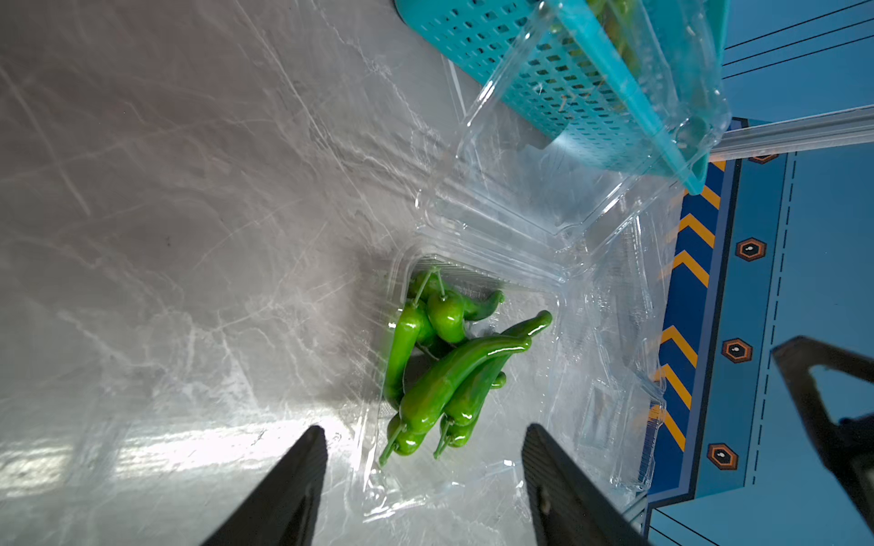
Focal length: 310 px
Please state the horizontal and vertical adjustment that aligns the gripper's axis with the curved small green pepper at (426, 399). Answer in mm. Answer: Move the gripper 1 mm left and 61 mm down.
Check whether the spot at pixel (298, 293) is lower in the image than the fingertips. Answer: No.
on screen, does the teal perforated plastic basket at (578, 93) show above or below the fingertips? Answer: In the shot, the teal perforated plastic basket at (578, 93) is above the fingertips.
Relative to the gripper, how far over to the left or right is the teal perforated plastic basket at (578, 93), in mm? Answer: I'd say 97 mm right.
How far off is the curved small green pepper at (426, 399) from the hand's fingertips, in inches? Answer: Roughly 3.7 in.
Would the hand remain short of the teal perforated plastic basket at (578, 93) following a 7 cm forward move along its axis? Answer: Yes
